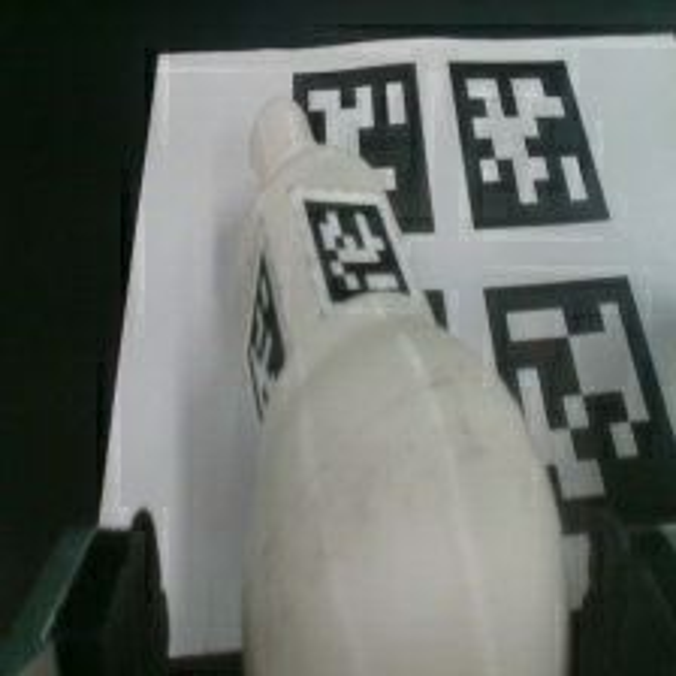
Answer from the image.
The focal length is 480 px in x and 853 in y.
### How far does the surface at [568, 321] lie from the point of view of this shot? In centimetres, please.
15.2 cm

### How far away does the surface at [143, 245] sit from the point where this was shot? In centimetres, please.
15.9 cm

### How far from the surface at [568, 321] is the surface at [25, 185]? In centimetres, please.
18.5 cm

### Less than 32 cm between the lens and the surface at [110, 31]?
yes

